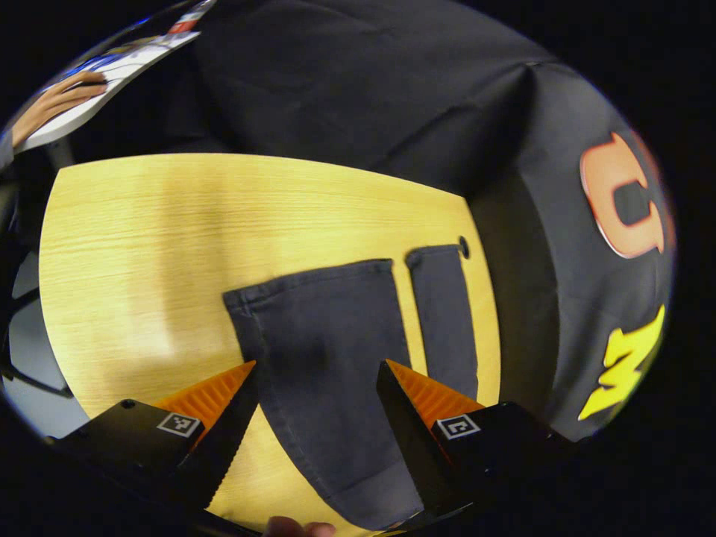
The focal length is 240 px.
What's the camera's distance to point <392, 168> in metres? Roughly is fine. Format: JSON
=> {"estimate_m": 0.69}
What's the camera's distance to point <473, 185> in metres? Roughly is fine. Format: JSON
=> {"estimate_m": 0.57}
What's the camera's distance to point <506, 308> in metres? Roughly is fine. Format: JSON
=> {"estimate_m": 0.54}
What's the camera's distance to point <395, 159> in metres? Roughly is fine. Format: JSON
=> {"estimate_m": 0.65}
What's the camera's distance to point <464, 142> in metres? Roughly is fine. Format: JSON
=> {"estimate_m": 0.53}
